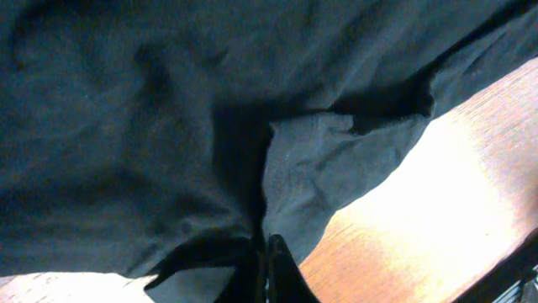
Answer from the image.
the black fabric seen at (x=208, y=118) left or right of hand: Left
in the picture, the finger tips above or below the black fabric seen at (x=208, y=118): Below
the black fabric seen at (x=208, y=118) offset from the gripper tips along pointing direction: 0.03 metres
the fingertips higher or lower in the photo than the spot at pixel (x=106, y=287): Higher
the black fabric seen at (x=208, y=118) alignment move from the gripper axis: 0.02 metres left; 0.04 metres up
